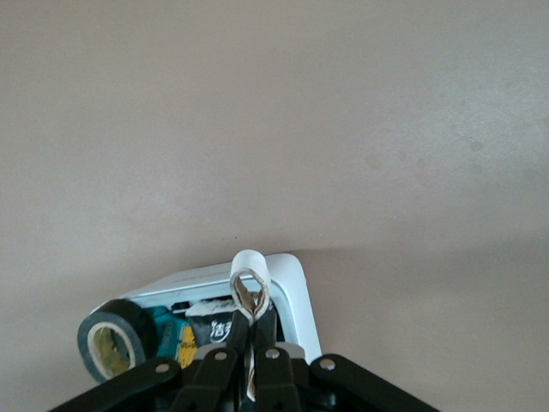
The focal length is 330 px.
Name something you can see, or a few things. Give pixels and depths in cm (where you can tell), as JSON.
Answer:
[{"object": "dark tape ring", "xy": [116, 339]}, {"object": "black printed wrapper", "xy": [215, 324], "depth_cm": 19.3}]

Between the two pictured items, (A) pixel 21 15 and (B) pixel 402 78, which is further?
(A) pixel 21 15

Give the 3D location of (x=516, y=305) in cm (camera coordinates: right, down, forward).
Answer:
(21.1, 8.6, 28.9)

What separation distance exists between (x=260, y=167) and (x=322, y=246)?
0.318 feet

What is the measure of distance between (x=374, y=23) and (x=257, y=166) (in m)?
0.17

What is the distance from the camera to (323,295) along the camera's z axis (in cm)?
31.9

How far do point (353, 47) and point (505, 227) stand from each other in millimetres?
209

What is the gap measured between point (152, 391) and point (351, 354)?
0.26 m

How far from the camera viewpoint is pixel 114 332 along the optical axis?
0.22 m

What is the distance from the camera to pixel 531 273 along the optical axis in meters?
0.29

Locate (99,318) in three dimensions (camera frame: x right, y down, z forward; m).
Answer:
(-0.109, 0.068, 0.203)

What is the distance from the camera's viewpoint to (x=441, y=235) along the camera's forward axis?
0.974 feet

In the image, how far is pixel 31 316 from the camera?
38.3 cm

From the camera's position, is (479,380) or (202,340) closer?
(202,340)

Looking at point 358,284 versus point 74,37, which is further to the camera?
point 74,37

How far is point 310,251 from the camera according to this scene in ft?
1.05

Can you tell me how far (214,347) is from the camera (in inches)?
5.11

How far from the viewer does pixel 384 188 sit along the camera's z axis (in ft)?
1.00
